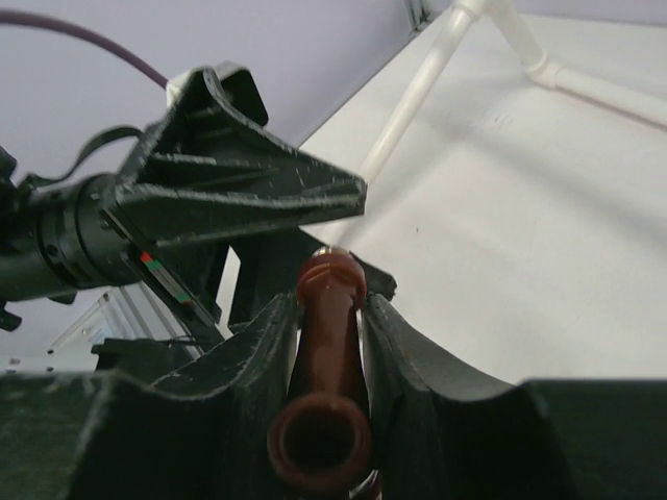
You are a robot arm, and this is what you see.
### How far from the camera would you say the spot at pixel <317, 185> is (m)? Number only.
0.139

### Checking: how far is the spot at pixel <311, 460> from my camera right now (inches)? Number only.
3.6

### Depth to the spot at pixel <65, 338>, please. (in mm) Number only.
666

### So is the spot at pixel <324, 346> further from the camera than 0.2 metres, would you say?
no

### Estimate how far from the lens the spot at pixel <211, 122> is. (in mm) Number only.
179

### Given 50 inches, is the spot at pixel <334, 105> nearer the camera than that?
yes

